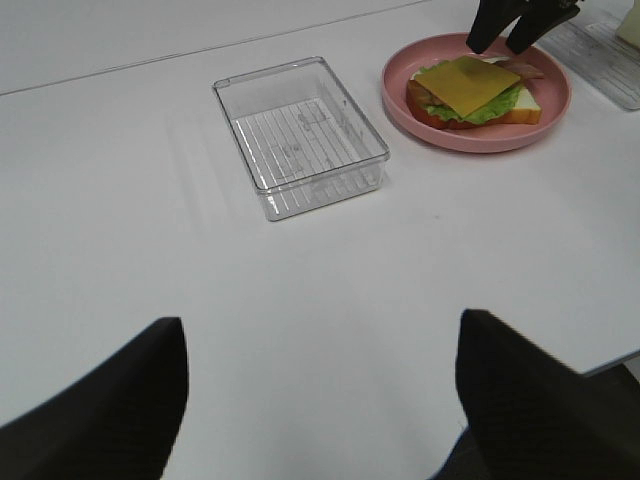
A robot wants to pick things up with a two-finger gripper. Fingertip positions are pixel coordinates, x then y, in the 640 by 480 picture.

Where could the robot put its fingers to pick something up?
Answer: [[231, 189], [261, 159]]

